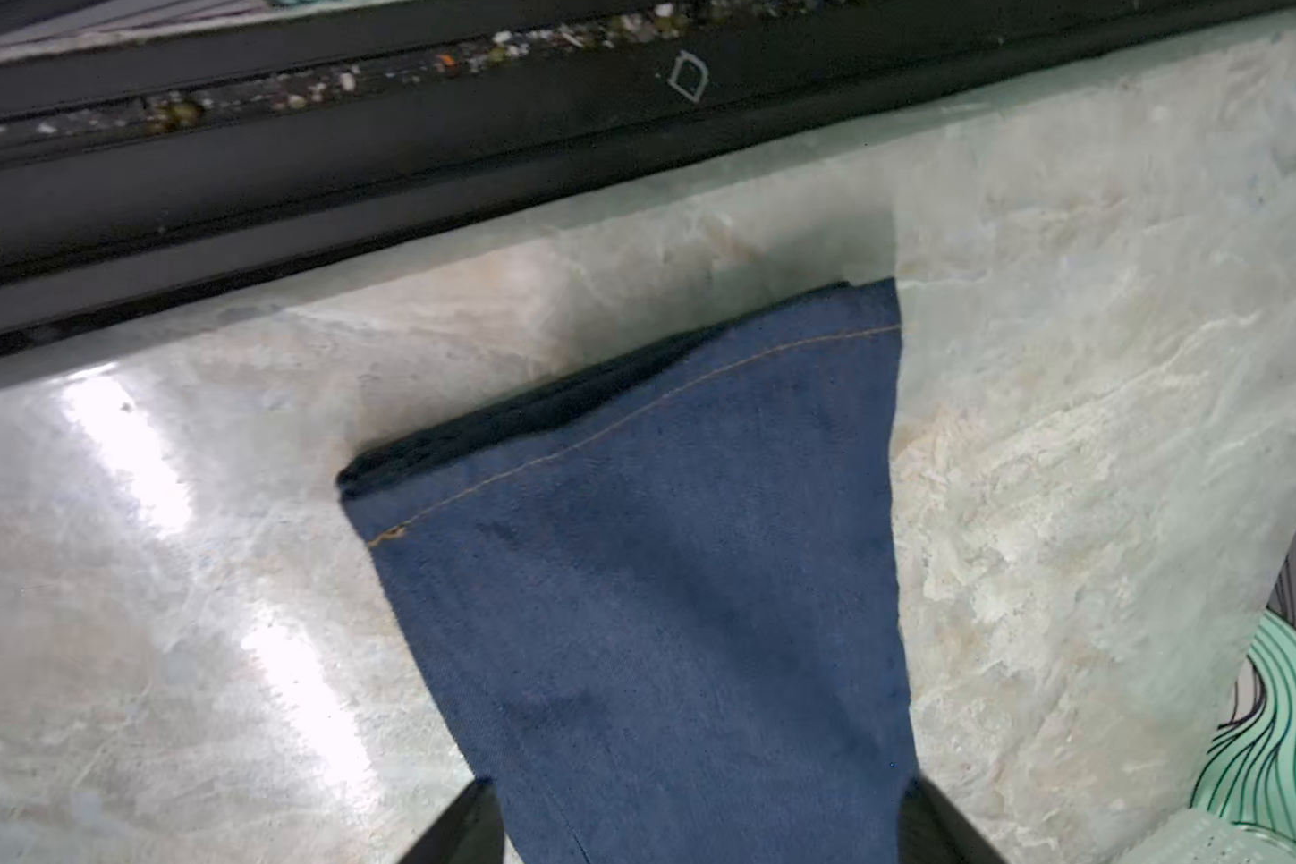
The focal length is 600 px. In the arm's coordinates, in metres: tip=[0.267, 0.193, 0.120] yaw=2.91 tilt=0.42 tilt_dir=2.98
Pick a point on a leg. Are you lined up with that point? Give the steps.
Leg: at (672, 607)
Where the gripper would land: (564, 500)
Error right in the picture ~ 0.030 m
Error up in the picture ~ -0.041 m
Picture right, in the arm's axes = (cos(yaw), sin(yaw)) = (cos(2.91), sin(2.91)) = (-0.973, 0.230)
Picture up, in the arm's axes = (-sin(yaw), cos(yaw)) = (-0.230, -0.973)
Move = error right * picture right + error up * picture up = 0.030 * (-0.973, 0.230) + (-0.041) * (-0.230, -0.973) = (-0.020, 0.047) m
Goal = tip + move = (0.267, 0.193) + (-0.020, 0.047) = (0.247, 0.240) m
Length of the move = sqrt((-0.020)**2 + 0.047**2) = 0.051 m
Lined up (within 0.02 m)? 0.051 >= 0.02, so no
